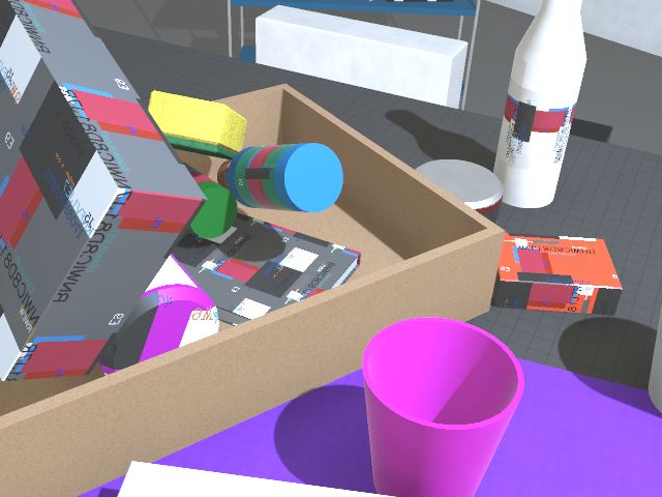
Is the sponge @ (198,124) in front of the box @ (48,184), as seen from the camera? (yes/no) no
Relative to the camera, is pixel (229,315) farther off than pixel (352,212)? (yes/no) no
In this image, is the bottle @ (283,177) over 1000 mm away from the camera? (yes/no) no
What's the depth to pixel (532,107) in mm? 705
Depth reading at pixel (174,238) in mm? 443
